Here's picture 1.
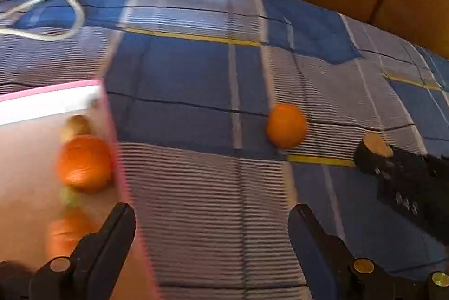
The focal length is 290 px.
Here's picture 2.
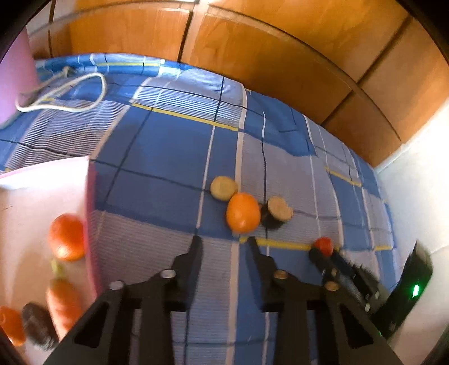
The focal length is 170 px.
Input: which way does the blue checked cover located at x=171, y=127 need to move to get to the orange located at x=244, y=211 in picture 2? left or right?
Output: right
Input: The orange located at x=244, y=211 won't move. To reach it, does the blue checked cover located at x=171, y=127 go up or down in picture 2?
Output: down
